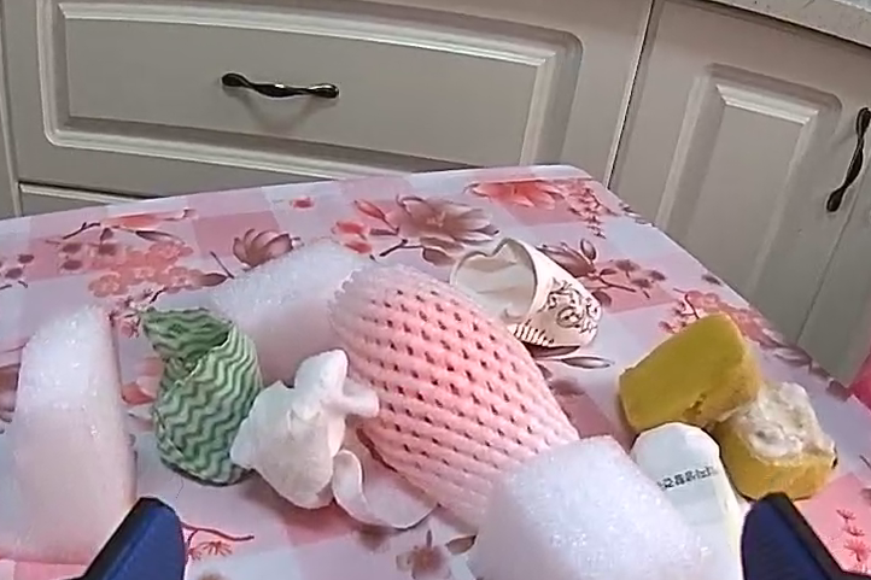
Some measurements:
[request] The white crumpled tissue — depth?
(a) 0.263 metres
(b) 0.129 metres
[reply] a
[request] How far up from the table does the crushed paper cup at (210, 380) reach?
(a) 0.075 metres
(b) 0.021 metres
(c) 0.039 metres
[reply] a
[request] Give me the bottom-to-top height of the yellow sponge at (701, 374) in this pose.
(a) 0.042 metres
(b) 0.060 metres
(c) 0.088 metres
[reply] b
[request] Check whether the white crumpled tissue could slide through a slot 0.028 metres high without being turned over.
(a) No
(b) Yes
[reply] a
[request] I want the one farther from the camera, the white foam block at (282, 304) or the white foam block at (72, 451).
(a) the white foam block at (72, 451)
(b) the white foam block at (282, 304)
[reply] b
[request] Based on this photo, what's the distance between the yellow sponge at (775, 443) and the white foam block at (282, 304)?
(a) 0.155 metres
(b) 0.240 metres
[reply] b
